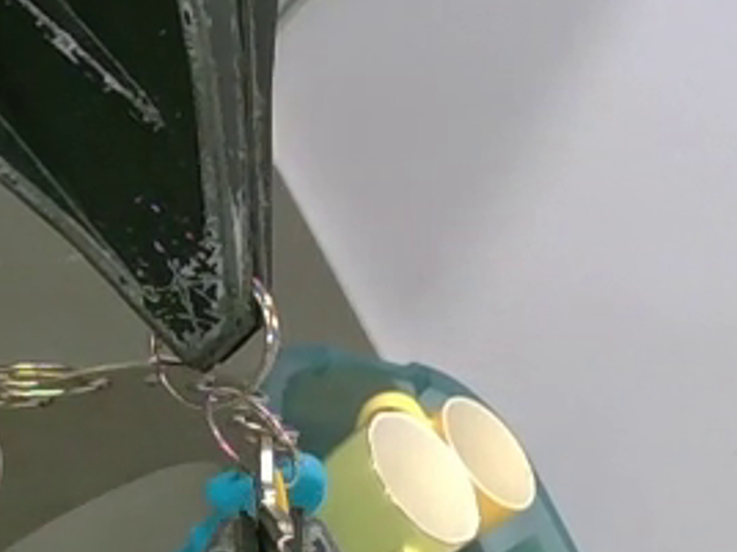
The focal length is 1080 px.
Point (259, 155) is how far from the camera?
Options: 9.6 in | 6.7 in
6.7 in
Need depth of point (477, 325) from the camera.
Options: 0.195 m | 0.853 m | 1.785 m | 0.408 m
0.853 m
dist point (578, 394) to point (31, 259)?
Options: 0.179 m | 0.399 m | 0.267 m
0.399 m
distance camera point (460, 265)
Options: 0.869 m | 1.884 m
0.869 m
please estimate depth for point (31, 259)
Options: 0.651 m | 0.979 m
0.651 m
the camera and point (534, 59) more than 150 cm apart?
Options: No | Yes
No
